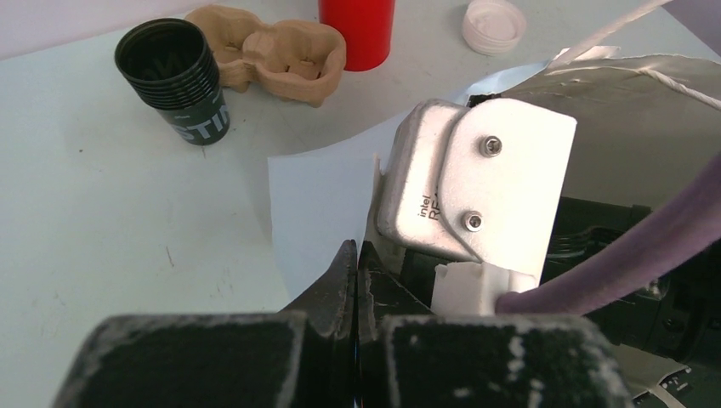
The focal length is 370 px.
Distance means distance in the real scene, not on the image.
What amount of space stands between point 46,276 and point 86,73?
0.962ft

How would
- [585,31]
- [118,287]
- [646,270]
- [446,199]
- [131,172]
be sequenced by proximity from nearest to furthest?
[646,270] → [446,199] → [118,287] → [131,172] → [585,31]

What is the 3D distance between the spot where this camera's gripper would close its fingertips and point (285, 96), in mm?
359

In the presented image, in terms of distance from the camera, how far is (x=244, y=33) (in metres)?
0.485

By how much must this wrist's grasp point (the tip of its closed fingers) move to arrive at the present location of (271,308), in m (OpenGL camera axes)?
(-0.096, -0.093, -0.243)

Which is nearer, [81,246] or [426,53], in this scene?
[81,246]

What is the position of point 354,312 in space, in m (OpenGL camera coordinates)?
(-0.002, -0.024, -0.082)

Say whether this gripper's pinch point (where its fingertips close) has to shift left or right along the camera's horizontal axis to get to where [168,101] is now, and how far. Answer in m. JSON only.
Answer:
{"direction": "left", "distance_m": 0.196}

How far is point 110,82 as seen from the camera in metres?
0.508

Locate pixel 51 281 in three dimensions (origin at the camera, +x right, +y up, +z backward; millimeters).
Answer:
(-338, -83, -394)

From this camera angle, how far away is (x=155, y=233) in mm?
421

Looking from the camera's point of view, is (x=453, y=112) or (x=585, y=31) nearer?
(x=453, y=112)

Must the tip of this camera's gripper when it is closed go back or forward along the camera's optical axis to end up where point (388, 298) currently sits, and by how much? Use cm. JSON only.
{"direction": "back", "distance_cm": 6.2}

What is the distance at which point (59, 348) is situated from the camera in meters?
0.367

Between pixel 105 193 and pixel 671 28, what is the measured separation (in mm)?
884

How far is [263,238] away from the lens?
0.423 meters

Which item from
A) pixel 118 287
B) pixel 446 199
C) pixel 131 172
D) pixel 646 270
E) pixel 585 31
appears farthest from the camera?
pixel 585 31

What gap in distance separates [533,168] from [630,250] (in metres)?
0.034

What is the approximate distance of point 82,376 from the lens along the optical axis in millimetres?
30

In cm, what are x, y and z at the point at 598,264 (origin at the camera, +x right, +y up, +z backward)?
(4.6, -1.2, -7.1)

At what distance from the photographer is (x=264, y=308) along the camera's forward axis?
0.392m

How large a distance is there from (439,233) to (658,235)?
46mm

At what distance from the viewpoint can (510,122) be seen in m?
0.094

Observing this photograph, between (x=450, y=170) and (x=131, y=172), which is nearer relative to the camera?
(x=450, y=170)

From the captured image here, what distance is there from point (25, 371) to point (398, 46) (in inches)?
23.48

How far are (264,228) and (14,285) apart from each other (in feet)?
0.888

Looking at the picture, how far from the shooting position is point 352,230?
145mm
